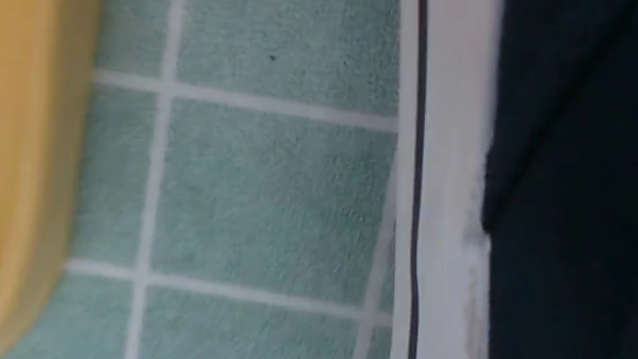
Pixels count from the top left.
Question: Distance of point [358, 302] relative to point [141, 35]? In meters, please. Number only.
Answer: 0.070

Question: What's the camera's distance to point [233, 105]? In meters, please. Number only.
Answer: 0.193

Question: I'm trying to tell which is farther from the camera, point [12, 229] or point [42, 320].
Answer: point [42, 320]

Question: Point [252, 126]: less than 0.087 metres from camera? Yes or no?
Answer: No.

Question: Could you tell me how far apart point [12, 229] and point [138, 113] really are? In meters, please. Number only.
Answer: 0.037

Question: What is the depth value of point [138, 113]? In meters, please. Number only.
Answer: 0.192

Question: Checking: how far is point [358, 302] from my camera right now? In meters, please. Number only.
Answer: 0.201

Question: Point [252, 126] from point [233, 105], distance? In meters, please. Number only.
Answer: 0.006

